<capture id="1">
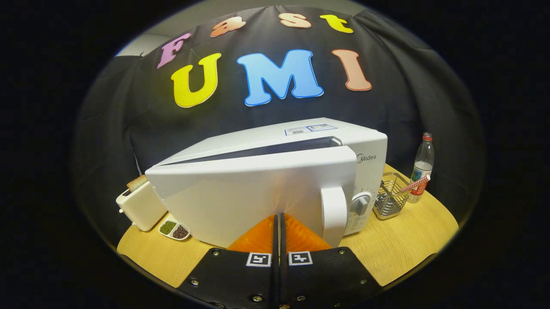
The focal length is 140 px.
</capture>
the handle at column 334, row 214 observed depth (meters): 0.10
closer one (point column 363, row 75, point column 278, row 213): point column 278, row 213
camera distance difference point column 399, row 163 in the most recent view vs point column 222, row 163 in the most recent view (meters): 0.44
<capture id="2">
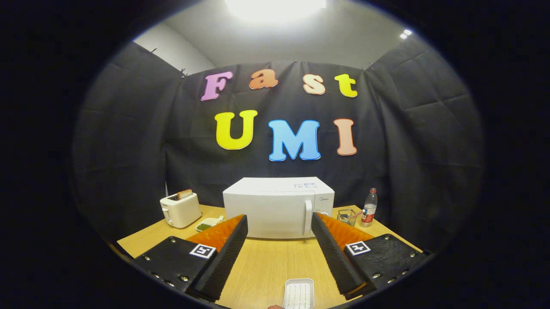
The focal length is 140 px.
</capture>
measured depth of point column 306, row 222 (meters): 0.44
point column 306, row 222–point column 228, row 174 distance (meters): 0.66
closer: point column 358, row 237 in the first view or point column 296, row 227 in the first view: point column 296, row 227 in the first view
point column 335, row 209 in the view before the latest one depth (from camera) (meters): 0.10
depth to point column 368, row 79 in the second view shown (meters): 0.83
